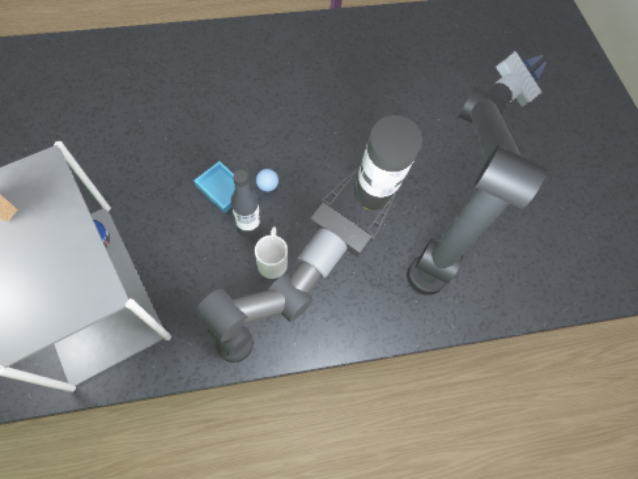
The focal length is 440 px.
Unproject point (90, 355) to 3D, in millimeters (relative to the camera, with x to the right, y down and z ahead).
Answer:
(-496, 251, 947)

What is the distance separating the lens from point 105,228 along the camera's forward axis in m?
1.040

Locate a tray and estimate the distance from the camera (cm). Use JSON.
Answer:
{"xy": [217, 186], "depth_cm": 114.8}

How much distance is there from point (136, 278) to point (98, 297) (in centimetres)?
28.8

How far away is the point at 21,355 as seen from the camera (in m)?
0.695

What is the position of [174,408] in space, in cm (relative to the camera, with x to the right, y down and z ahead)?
(-58.0, 68.0, 175.9)

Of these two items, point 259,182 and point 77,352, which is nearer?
point 77,352

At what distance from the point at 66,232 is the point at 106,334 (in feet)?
0.942

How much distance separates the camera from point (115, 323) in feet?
3.210

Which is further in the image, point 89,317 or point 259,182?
point 259,182

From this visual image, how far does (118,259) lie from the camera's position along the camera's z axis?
40.99 inches

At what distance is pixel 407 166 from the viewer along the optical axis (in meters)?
0.781

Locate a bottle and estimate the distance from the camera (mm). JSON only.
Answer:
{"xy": [245, 206], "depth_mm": 962}

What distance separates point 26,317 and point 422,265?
2.481 ft

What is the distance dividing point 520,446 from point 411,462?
0.454 metres

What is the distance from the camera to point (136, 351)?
95.7 centimetres

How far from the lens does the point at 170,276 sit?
3.415 feet

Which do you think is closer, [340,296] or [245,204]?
[245,204]

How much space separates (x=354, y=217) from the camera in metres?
1.140
